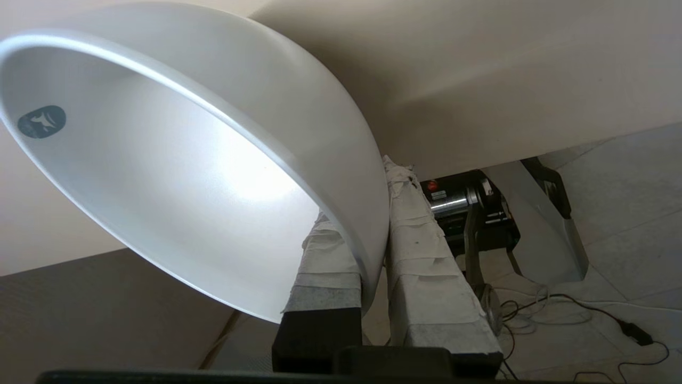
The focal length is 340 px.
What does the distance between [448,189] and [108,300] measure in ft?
3.29

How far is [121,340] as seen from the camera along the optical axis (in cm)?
96.4

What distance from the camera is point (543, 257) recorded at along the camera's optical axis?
1.02 meters

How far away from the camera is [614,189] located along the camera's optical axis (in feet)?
3.56

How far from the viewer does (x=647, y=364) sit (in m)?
1.53

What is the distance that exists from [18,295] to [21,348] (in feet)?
0.40

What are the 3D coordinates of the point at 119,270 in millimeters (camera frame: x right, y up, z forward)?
(-653, -217, 993)

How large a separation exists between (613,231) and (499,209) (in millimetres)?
412

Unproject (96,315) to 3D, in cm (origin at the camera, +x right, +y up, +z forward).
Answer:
(-67.2, -32.4, 92.5)

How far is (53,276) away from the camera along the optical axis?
0.86 meters

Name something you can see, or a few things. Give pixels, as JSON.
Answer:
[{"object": "dish", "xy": [187, 176]}]

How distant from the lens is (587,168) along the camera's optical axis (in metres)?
1.07

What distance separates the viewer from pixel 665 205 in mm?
1067

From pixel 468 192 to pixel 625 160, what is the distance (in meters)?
0.48

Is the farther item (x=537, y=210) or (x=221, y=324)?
(x=221, y=324)

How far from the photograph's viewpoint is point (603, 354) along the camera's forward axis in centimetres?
158.2

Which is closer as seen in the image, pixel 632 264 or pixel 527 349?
pixel 632 264

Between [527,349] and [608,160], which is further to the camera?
[527,349]
